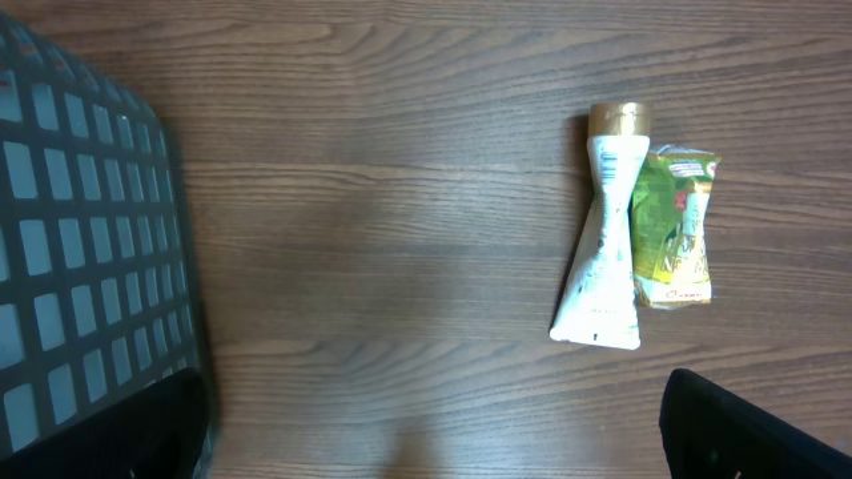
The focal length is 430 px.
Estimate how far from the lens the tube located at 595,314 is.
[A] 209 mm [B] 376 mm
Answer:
[B] 376 mm
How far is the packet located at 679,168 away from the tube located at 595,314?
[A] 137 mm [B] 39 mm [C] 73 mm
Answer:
[A] 137 mm
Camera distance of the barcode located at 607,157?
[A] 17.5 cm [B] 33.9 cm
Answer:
[B] 33.9 cm
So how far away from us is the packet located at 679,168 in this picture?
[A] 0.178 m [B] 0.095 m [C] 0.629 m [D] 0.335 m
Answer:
[D] 0.335 m
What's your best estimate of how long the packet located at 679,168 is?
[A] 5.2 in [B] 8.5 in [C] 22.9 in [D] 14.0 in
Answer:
[A] 5.2 in
